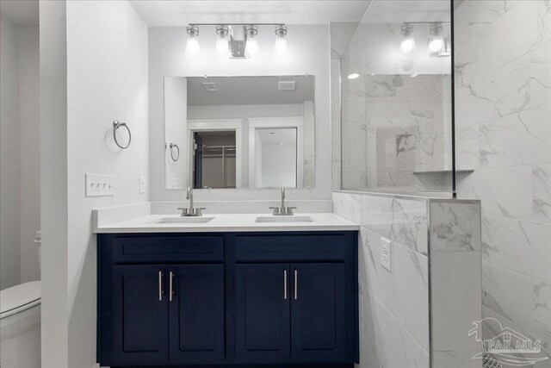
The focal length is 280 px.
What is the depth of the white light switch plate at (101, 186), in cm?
151.8
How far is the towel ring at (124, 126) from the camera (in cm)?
165.8
